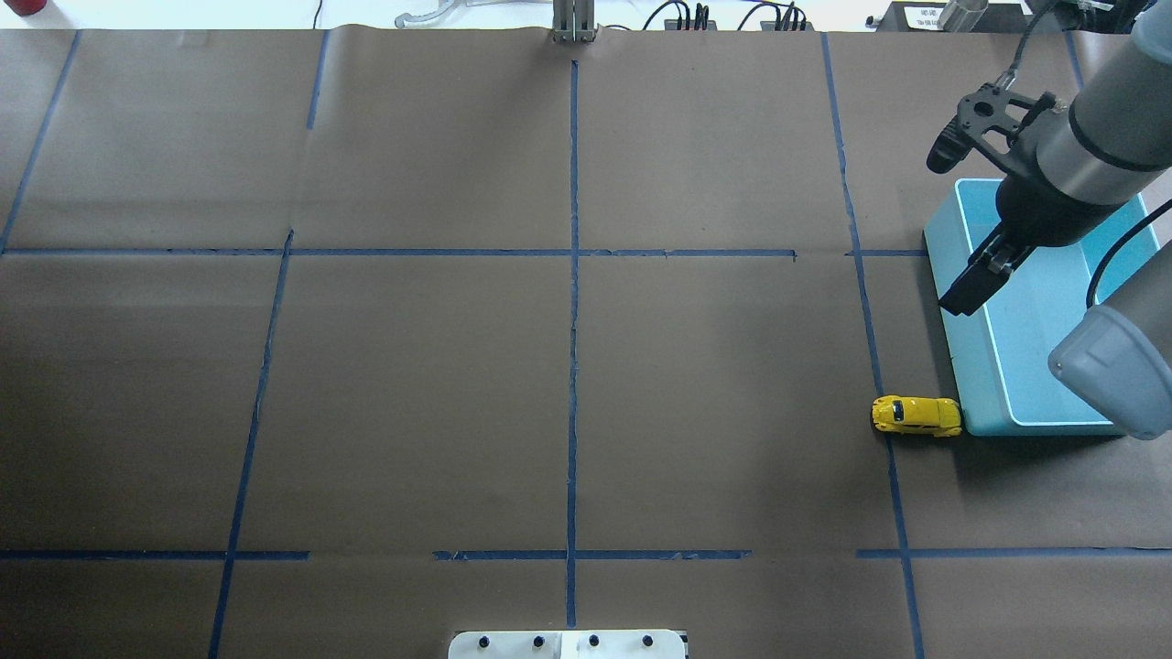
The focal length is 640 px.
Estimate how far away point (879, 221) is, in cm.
92.4
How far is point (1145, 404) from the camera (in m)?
0.368
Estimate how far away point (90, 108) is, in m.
0.979
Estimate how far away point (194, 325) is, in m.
0.856
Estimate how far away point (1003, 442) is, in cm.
80.5
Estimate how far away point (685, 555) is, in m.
0.759
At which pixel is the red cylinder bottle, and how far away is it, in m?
(23, 7), 1.162 m
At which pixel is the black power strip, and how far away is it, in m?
(701, 21), 1.123 m
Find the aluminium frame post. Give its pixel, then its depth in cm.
(573, 21), 99.2 cm
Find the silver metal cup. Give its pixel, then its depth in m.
(956, 16), 1.076 m
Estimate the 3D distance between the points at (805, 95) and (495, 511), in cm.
76.9
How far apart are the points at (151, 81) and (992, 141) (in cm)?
112.9
